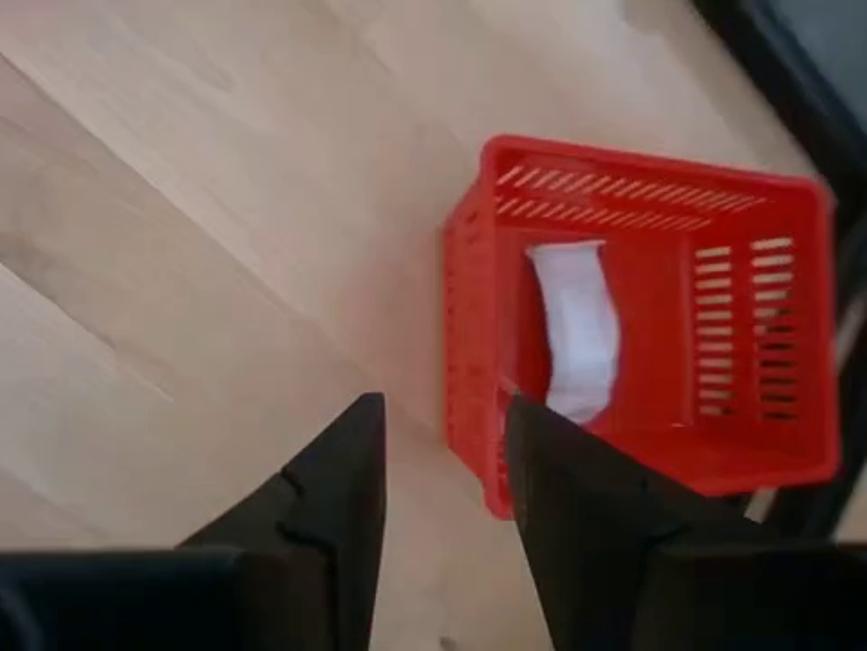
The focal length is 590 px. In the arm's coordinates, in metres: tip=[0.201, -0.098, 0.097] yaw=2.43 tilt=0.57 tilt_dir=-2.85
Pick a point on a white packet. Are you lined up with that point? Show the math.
White packet: pixel (582, 328)
Going straight down, the gripper lands at: (333, 411)
Error right in the image ≈ 0.097 m
Error up in the image ≈ 0.033 m
Image right, in the arm's axes = (cos(yaw), sin(yaw)) = (cos(2.43), sin(2.43)) = (-0.757, 0.653)
Image up, in the arm's axes = (-sin(yaw), cos(yaw)) = (-0.653, -0.757)
Move = error right × image right + error up × image up = 0.097 × (-0.757, 0.653) + 0.033 × (-0.653, -0.757) = (-0.095, 0.038) m
Target = tip + move = (0.201, -0.098) + (-0.095, 0.038) = (0.106, -0.060) m
Length of the move = √((-0.095)² + 0.038²) = 0.102 m
Lined up (within 0.02 m)? 0.102 ≥ 0.02, so no
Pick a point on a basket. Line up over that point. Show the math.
Basket: pixel (716, 234)
Going straight down, the gripper lands at: (333, 411)
Error right in the image ≈ 0.162 m
Error up in the image ≈ 0.075 m
Image right, in the arm's axes = (cos(yaw), sin(yaw)) = (cos(2.43), sin(2.43)) = (-0.757, 0.653)
Image up, in the arm's axes = (-sin(yaw), cos(yaw)) = (-0.653, -0.757)
Move = error right × image right + error up × image up = 0.162 × (-0.757, 0.653) + 0.075 × (-0.653, -0.757) = (-0.172, 0.049) m
Target = tip + move = (0.201, -0.098) + (-0.172, 0.049) = (0.029, -0.049) m
Length of the move = √((-0.172)² + 0.049²) = 0.179 m
Lined up before moving (within 0.02 m)? 0.179 ≥ 0.02, so no
